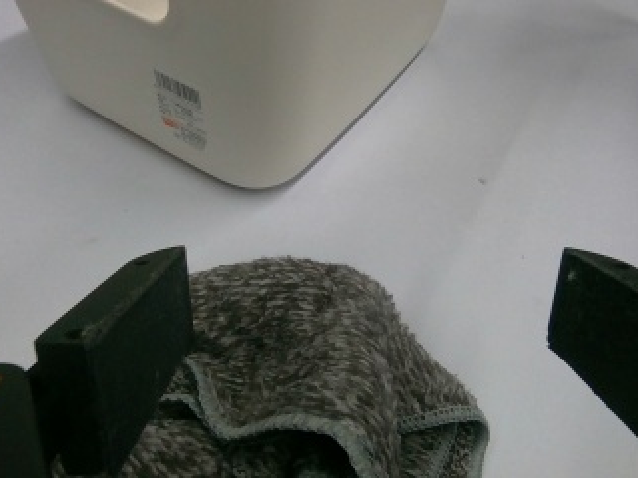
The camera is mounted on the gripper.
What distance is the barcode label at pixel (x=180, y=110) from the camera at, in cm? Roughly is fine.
20 cm
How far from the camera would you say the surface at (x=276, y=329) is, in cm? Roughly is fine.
15 cm
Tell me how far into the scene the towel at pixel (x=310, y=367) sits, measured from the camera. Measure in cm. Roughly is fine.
13 cm
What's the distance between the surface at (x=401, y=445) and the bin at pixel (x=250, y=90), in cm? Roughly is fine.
14 cm
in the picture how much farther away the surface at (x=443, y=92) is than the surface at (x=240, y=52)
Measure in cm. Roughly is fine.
15 cm
